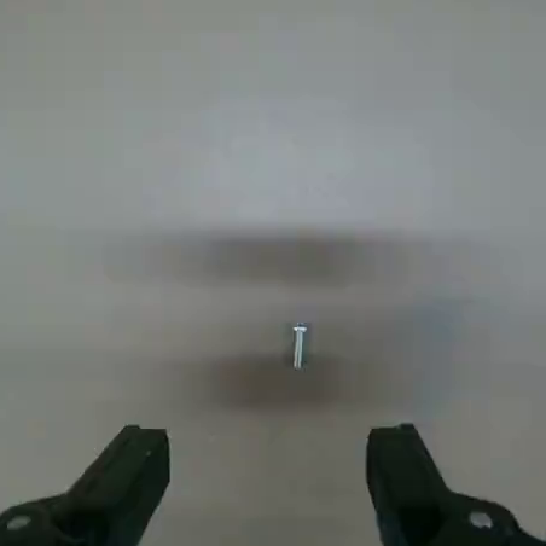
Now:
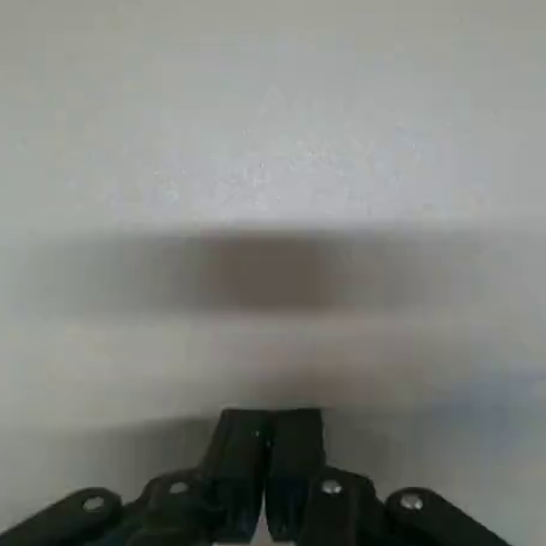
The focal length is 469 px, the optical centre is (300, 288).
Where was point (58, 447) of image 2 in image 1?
[183, 322]
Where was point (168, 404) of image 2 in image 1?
[249, 301]
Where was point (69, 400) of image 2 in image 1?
[192, 294]
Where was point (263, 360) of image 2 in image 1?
[306, 280]
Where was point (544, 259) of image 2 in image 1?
[468, 235]
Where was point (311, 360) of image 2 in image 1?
[332, 282]
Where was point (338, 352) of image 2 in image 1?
[348, 278]
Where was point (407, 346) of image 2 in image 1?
[387, 278]
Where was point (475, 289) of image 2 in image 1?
[428, 249]
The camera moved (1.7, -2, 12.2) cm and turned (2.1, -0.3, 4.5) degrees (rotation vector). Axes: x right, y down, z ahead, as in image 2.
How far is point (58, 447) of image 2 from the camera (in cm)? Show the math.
In image 1: (183, 322)
Lens distortion: small
Without the rotation = (183, 322) rotated by (-2.1, 0.3, -4.5) degrees = (189, 348)
Disparity in x = 189 − 58 = 131 px
Pixels from centre = 189 − 300 = -111 px
Depth = (focal length × move right − pixels from centre × move ahead) ÷ disparity = (469 × 1.7 − (-111) × 12.2) ÷ 131 = (797.3 − (-1354.2)) ÷ 131 = 2151.5 ÷ 131 = 16.4 cm
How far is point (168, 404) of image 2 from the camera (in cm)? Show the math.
In image 1: (249, 301)
Lens distortion: small
Without the rotation = (249, 301) rotated by (-2.1, 0.3, -4.5) degrees = (253, 322)
Disparity in x = 253 − 168 = 85 px
Pixels from centre = 253 − 300 = -47 px
Depth = (focal length × move right − pixels from centre × move ahead) ÷ disparity = (469 × 1.7 − (-47) × 12.2) ÷ 85 = (797.3 − (-573.4)) ÷ 85 = 1370.7 ÷ 85 = 16.1 cm
